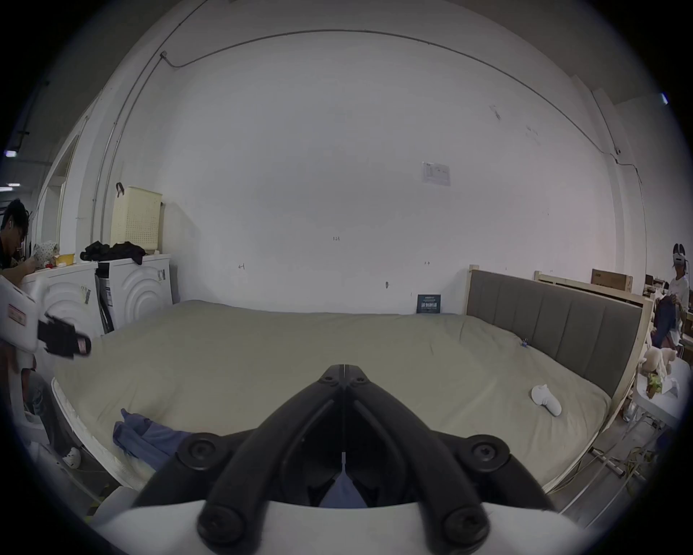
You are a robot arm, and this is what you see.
The camera sees the point at (221, 223) at a depth of 4.1 ft.
The point at (341, 292) has a depth from the camera of 4.3 ft.
Going straight from the point at (399, 232) to the point at (340, 194) covers 1.5 ft.
From the lens, the point at (399, 232) is about 4.2 ft away.
The z-distance from the camera to the point at (495, 244) is 4.3 ft.
